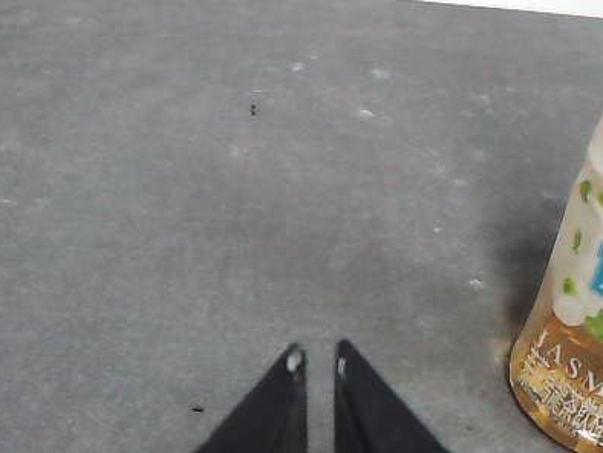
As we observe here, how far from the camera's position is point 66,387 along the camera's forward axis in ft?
0.880

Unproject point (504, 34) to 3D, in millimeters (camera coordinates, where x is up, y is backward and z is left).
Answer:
(180, -641, -190)

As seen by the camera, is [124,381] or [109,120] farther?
[109,120]

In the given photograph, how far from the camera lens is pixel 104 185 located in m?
0.377

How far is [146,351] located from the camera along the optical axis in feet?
0.938

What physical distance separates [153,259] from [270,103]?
18.1 centimetres

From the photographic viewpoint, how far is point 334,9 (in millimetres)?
652

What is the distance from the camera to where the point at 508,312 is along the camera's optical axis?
0.323 m

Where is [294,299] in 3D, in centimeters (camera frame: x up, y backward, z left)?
(-3.3, -31.9, 0.3)

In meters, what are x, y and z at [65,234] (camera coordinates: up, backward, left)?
(-0.004, -0.341, 0.114)

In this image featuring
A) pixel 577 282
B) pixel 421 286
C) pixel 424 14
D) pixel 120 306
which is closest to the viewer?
pixel 577 282

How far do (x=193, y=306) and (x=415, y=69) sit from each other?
0.321m

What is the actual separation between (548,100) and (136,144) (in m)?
0.312

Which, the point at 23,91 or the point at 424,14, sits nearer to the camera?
the point at 23,91

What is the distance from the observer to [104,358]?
0.281m

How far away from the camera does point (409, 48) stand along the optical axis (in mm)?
587

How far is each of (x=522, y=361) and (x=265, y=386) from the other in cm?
19.7

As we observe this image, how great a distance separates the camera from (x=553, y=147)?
0.462 metres

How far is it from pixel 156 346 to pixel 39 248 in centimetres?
8.6

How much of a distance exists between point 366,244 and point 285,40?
277 mm

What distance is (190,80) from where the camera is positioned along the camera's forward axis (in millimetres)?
492

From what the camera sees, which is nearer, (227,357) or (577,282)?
(577,282)

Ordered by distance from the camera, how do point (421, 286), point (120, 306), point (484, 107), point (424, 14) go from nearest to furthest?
1. point (120, 306)
2. point (421, 286)
3. point (484, 107)
4. point (424, 14)
